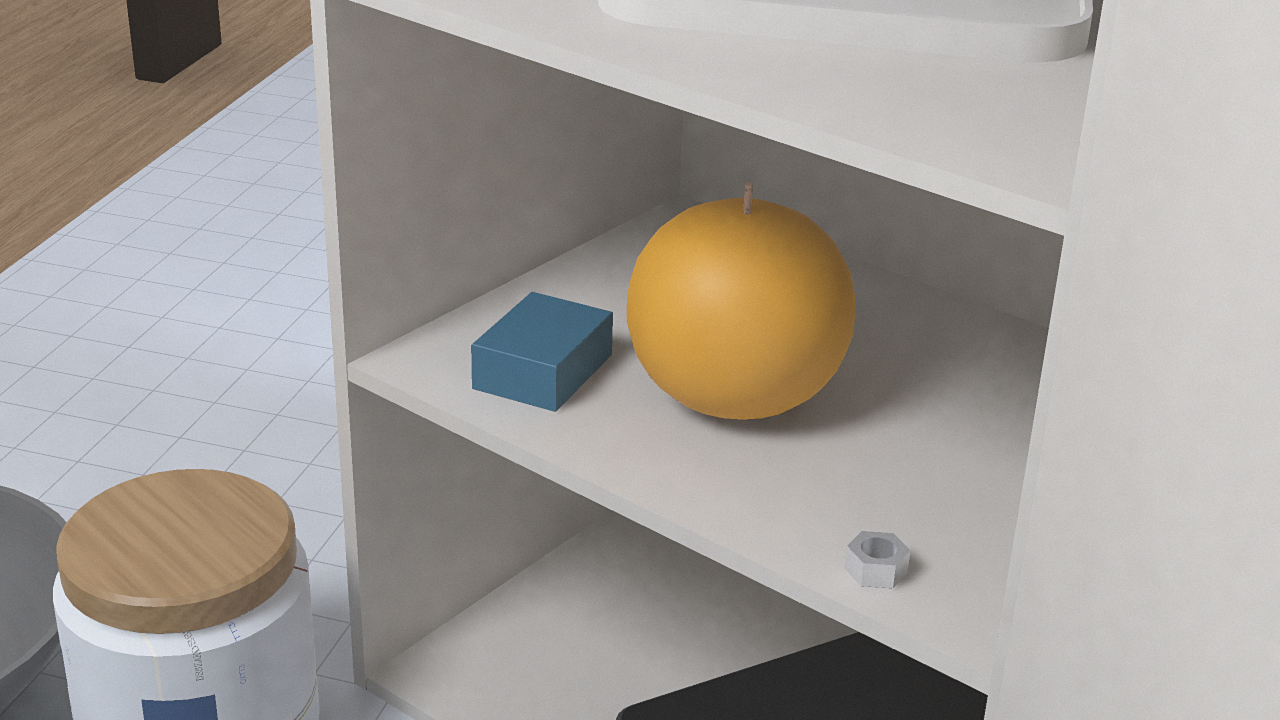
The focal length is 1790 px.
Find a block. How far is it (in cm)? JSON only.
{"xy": [542, 351], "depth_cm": 59.7}
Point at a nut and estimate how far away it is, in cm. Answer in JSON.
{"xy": [877, 559], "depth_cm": 51.7}
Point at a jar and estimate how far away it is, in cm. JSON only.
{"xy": [186, 602], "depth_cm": 59.0}
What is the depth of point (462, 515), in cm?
70.5
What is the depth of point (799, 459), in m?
0.58
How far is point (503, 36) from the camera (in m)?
0.51
